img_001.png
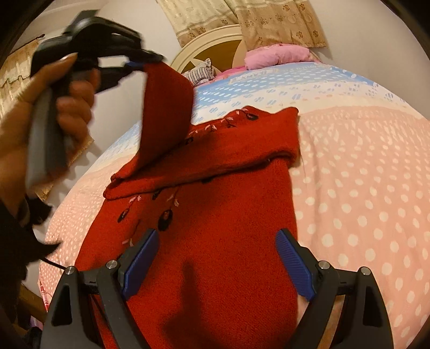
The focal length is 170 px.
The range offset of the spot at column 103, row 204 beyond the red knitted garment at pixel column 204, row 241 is 15.4 cm.
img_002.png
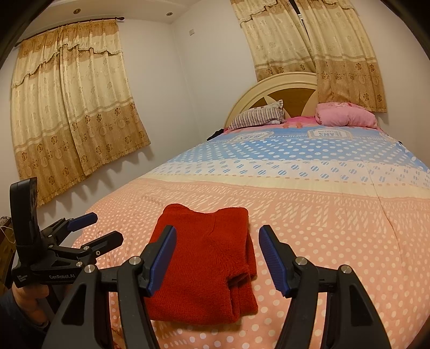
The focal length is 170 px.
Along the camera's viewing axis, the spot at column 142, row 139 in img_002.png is 166.6 cm out.
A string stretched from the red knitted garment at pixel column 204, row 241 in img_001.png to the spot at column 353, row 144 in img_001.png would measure 21.6 cm.
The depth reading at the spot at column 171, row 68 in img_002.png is 186.8 cm.
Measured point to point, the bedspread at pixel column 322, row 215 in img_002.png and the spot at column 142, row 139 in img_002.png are 181.8 cm apart.
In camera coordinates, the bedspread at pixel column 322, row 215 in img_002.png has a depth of 29.9 cm.
